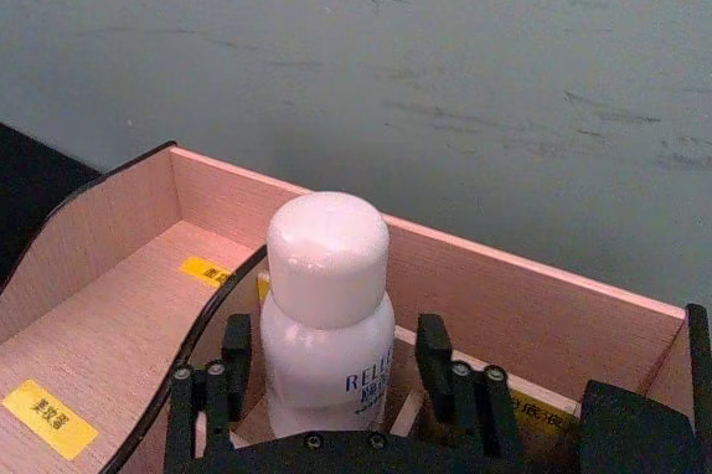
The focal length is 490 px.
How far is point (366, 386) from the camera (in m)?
0.149
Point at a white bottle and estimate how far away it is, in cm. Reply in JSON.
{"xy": [328, 324], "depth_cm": 13.9}
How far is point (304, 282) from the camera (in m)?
0.132
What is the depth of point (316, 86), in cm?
32.2
